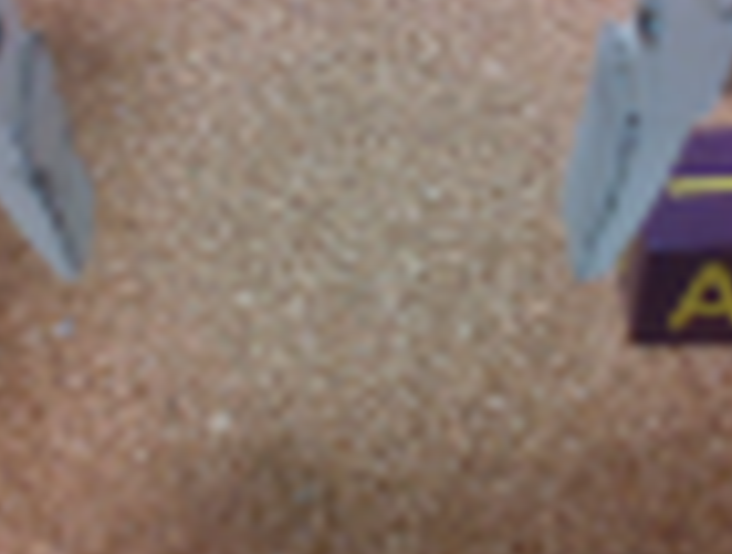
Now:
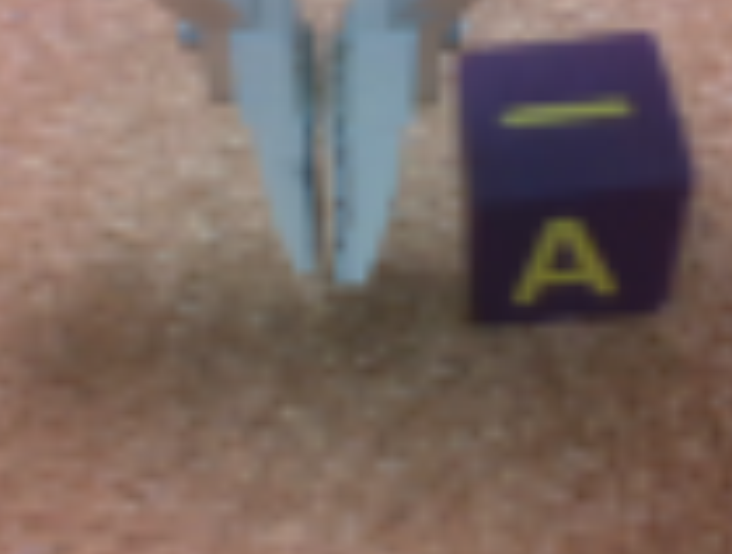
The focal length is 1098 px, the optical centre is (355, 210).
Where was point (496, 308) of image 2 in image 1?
[654, 330]
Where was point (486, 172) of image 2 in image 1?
[658, 227]
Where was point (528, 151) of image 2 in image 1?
[690, 213]
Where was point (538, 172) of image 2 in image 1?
[698, 228]
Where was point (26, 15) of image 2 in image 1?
[258, 86]
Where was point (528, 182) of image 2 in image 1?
[691, 236]
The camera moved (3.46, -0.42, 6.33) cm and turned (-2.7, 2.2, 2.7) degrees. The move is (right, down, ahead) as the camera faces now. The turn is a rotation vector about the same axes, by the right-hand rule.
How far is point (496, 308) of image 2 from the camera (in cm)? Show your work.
Match in image 1: (654, 330)
Lens distortion: small
Corrected for the turn = (654, 330) rotated by (2.7, -2.2, -2.7) degrees = (612, 264)
Parallax in x = 612 - 496 = 116 px
Pixels from centre = 612 - 355 = 257 px
Depth = (focal length * move right - pixels from centre * move ahead) / parallax = (1098 * 3.46 - 257 * 6.33) / 116 = (3799.08 - 1626.81) / 116 = 2172.27 / 116 = 18.7 cm
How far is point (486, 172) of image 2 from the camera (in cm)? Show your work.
Match in image 1: (658, 227)
Lens distortion: small
Corrected for the turn = (658, 227) rotated by (2.7, -2.2, -2.7) degrees = (613, 162)
Parallax in x = 613 - 486 = 127 px
Pixels from centre = 613 - 355 = 258 px
Depth = (focal length * move right - pixels from centre * move ahead) / parallax = (1098 * 3.46 - 258 * 6.33) / 127 = (3799.08 - 1633.14) / 127 = 2165.94 / 127 = 17.1 cm
